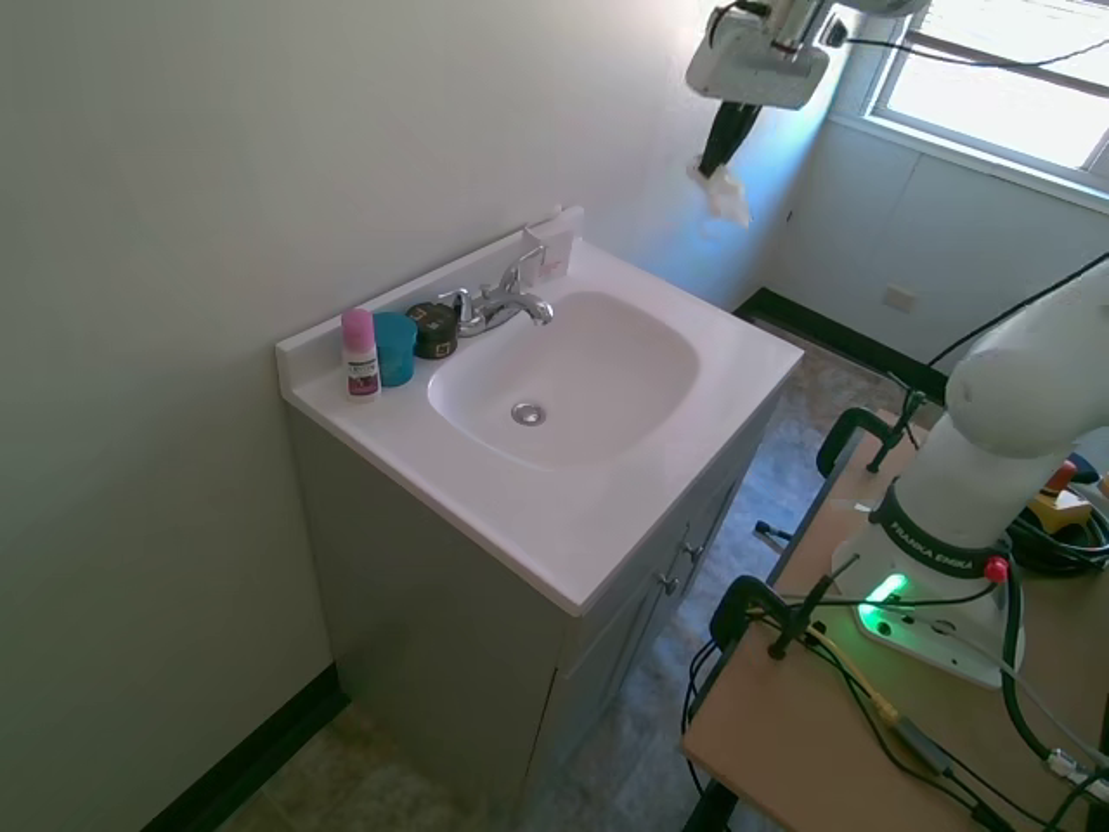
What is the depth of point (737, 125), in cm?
82.9
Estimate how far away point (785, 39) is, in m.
0.748
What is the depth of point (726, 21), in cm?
71.7
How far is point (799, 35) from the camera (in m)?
0.734
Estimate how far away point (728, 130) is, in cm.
82.8
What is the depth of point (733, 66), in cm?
74.9
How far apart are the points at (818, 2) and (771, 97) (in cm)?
11.6
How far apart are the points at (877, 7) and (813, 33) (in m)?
0.092
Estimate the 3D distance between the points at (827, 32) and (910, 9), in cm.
10.6
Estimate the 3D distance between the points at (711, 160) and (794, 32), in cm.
16.9
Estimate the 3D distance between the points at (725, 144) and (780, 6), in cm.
16.0
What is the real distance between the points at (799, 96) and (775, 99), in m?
0.042
